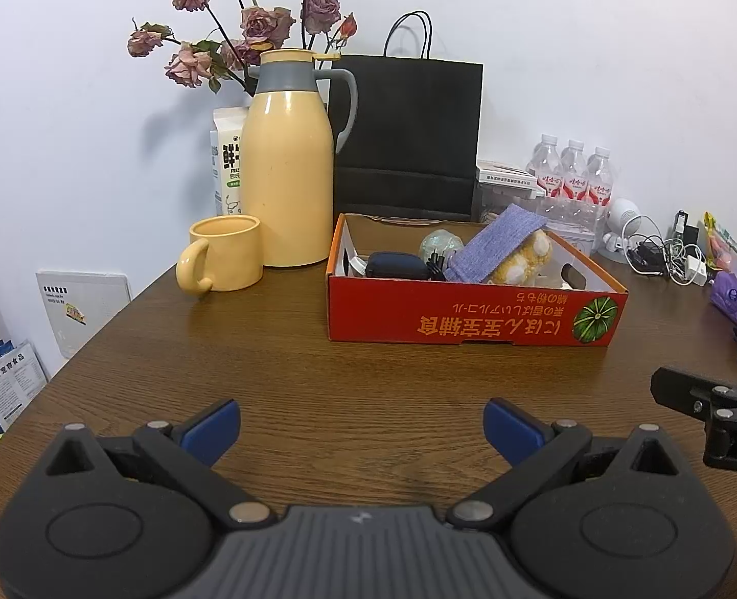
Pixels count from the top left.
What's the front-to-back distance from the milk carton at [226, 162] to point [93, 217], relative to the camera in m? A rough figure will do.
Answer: 0.24 metres
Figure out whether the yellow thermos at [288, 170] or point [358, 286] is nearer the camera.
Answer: point [358, 286]
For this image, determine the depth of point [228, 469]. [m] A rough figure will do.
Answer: 0.22 metres
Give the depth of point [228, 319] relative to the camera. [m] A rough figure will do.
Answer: 0.40 metres
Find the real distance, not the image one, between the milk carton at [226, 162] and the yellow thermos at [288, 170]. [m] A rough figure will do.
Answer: 0.15 metres
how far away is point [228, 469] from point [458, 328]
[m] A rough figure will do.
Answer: 0.24 metres
